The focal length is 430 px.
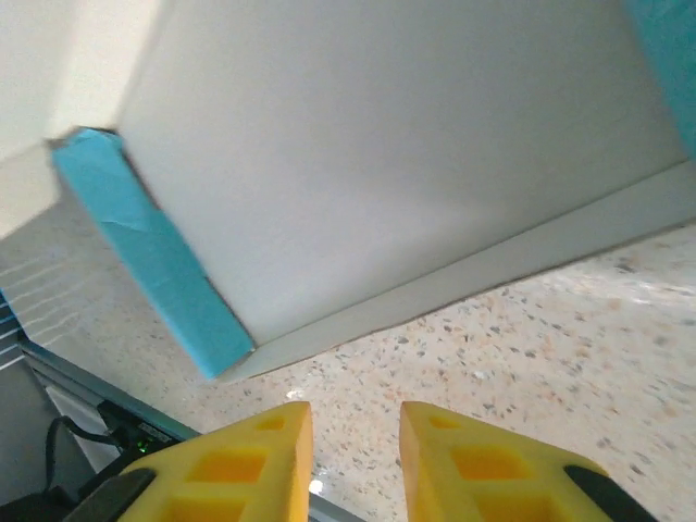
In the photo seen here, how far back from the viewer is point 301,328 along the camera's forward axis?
0.19m

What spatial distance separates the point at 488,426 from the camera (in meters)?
0.08

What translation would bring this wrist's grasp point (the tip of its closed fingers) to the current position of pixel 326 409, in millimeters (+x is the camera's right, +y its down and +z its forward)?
(-13, 36, 116)

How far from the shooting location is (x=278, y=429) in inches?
3.03

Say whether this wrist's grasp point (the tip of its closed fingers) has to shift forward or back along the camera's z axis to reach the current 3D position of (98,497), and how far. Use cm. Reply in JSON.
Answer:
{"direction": "back", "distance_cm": 3.6}

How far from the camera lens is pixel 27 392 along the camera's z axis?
565 mm

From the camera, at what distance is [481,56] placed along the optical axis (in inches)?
4.01

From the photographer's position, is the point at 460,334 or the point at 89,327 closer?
the point at 460,334

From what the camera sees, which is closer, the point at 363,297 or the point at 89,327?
the point at 363,297

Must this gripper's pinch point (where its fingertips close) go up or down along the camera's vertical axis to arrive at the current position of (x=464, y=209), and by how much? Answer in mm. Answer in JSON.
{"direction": "up", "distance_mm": 51}

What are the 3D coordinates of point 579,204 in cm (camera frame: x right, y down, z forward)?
(5.7, -1.5, 10.5)

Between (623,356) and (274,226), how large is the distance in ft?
0.41

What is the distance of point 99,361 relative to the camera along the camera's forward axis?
0.39 m

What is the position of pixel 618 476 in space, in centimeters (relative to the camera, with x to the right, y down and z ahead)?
(8.5, 6.7, 13.3)

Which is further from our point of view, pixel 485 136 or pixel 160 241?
pixel 160 241

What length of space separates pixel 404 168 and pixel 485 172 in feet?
0.08

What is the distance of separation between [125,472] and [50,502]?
14.13 inches

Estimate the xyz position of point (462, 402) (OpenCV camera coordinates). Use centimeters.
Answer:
(4.2, 5.1, 15.6)

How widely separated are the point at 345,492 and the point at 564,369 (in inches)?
6.27

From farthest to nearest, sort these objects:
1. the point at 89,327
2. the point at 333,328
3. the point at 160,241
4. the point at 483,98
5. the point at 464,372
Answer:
the point at 89,327
the point at 160,241
the point at 333,328
the point at 464,372
the point at 483,98

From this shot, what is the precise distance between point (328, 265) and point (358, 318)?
0.078 feet

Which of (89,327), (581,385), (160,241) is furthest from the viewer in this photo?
(89,327)

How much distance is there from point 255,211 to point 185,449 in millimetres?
116

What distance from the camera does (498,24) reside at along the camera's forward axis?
3.82 inches

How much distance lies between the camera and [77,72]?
0.519ft

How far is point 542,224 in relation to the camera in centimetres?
11.2

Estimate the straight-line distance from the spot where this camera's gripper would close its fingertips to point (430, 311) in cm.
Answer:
6.2
